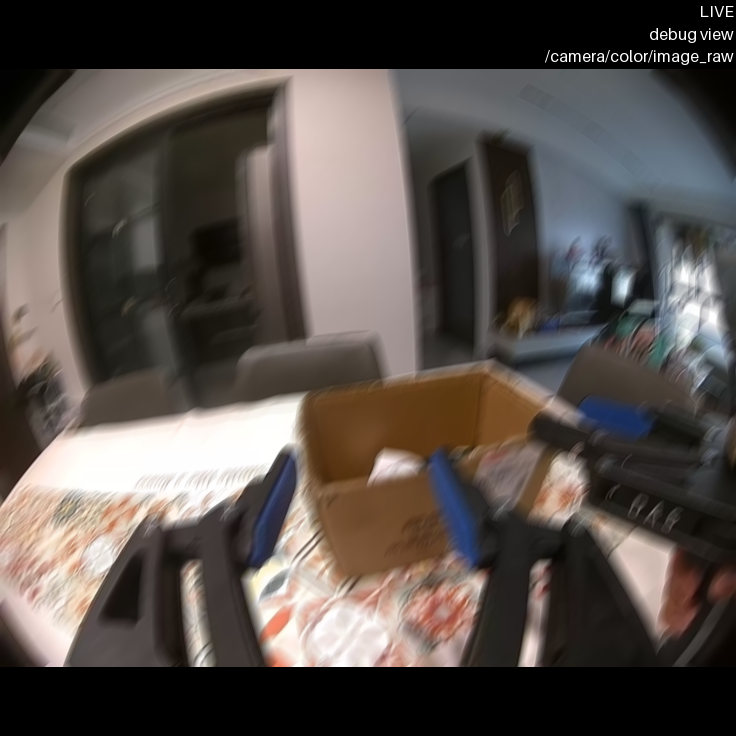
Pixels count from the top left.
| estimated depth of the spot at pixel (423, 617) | 8 in |
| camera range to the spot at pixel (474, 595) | 8 in |
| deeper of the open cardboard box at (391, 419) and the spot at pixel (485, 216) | the spot at pixel (485, 216) |
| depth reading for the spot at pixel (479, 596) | 8 in |
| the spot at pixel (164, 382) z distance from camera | 25 in |
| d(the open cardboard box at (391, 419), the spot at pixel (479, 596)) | 9 in |
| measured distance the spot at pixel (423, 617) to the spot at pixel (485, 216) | 111 in |
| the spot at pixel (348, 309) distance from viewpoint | 56 in |
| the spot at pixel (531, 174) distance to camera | 75 in |
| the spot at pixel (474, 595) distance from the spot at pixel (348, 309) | 53 in |
